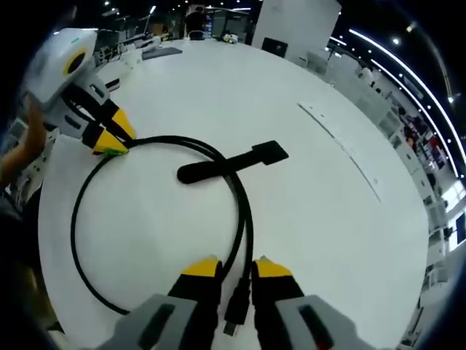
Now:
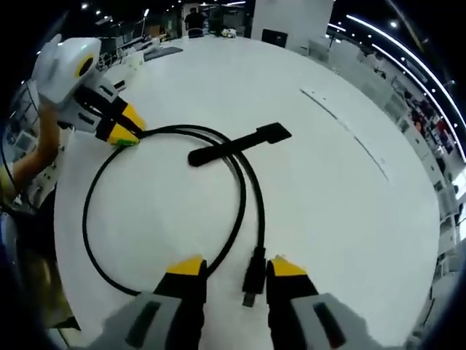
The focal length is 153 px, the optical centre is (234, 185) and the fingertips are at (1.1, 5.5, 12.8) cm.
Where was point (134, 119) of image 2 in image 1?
[124, 126]
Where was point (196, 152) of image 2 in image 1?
[186, 168]
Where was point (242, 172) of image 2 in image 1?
[235, 194]
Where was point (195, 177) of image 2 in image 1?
[185, 196]
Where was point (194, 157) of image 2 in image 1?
[185, 174]
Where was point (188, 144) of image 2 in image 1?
[179, 156]
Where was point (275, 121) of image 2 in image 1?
[272, 139]
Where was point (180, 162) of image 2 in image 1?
[169, 178]
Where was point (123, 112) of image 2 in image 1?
[113, 117]
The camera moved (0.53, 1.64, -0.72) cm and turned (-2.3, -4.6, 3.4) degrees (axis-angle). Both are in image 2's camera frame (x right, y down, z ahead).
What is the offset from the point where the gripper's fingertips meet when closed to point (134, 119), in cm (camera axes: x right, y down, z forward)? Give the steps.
In image 1: (124, 126)
Lens distortion: too large to triangulate
Depth ≈ 16.5 cm
Right of the camera ≈ -13.9 cm
Down from the camera ≈ -9.0 cm
From the fingertips = (right, down, depth) - fingertips = (-13.9, -9.0, 16.5) - (1.1, 5.5, 12.8) = (-15.0, -14.5, 3.7) cm
Between the fingers? no
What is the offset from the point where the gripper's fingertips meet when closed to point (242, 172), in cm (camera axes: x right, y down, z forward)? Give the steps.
In image 1: (235, 194)
Lens distortion: small
With the camera's turn undone = (235, 194) rotated by (2.3, 4.6, -3.4) degrees = (248, 187)
Disparity in y = 187 - 172 = 15 px
Pixels from centre = 187 - 185 = 2 px
Depth = (focal length · move down - pixels from centre · move ahead) / disparity = (153 · 1.64 - 2 · (-0.72)) / 15 = (250.92 - (-1.44)) / 15 = 252.36 / 15 = 16.8 cm
Right of the camera = (x - centre x) · depth / focal length = (242 - 234) · 16.8 / 153 = 0.9 cm
Down from the camera = (y - centre y) · depth / focal length = (172 - 185) · 16.8 / 153 = -1.4 cm
From the fingertips = (right, down, depth) - fingertips = (0.9, -1.4, 16.8) - (1.1, 5.5, 12.8) = (-0.2, -6.9, 4.0) cm
Between the fingers? no
